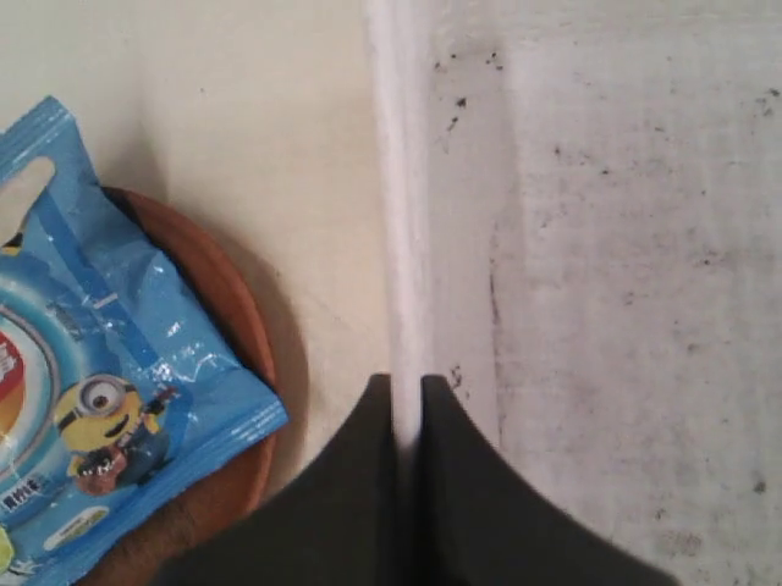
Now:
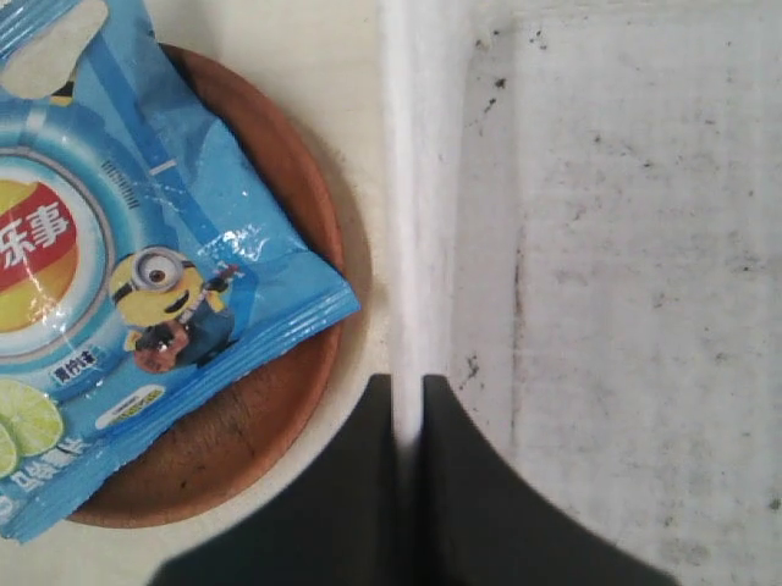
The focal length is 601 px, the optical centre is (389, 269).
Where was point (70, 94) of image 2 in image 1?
[19, 244]
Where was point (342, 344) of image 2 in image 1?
[279, 451]
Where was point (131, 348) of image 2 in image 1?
[73, 473]
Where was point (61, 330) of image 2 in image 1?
[9, 461]
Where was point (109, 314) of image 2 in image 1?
[53, 442]
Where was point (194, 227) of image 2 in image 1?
[136, 353]
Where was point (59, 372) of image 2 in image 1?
[7, 501]
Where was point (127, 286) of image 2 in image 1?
[71, 414]
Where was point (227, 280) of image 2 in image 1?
[164, 401]
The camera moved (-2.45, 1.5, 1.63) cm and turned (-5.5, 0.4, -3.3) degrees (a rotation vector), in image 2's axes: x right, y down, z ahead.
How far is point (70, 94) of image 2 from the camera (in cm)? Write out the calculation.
Same point in image 1: (19, 244)
Lens distortion: small
Corrected for the turn = (19, 244) rotated by (5.5, -0.4, 3.3) degrees = (13, 164)
Parallax in y = 164 - 94 = 70 px
Pixels from centre = 164 - 269 = -105 px
Depth = (focal length × move down - pixels from centre × move ahead) / parallax = (601 × 1.5 - (-105) × 1.63) / 70 = (901.5 - (-171.15)) / 70 = 1072.65 / 70 = 15.3 cm
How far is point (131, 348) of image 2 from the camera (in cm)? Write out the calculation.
Same point in image 1: (73, 473)
Lens distortion: small
Corrected for the turn = (73, 473) rotated by (5.5, -0.4, 3.3) degrees = (67, 393)
Parallax in x = 67 - 131 = -64 px
Pixels from centre = 67 - 389 = -322 px
Depth = (focal length × move right - pixels from centre × move ahead) / parallax = (601 × (-2.45) - (-322) × 1.63) / (-64) = (-1472.45 - (-524.86)) / (-64) = -947.59 / (-64) = 14.8 cm
